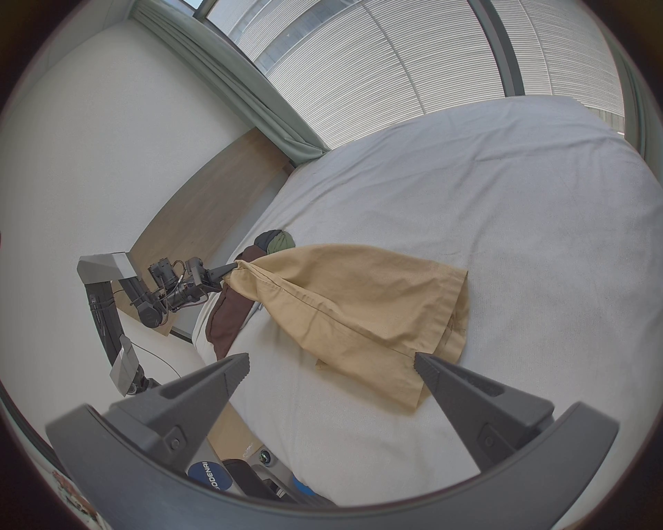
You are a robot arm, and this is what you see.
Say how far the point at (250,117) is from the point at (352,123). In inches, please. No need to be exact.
28
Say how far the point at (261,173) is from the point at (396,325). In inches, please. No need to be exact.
52
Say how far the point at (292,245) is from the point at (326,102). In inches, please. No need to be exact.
42
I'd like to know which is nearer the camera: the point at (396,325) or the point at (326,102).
point at (396,325)
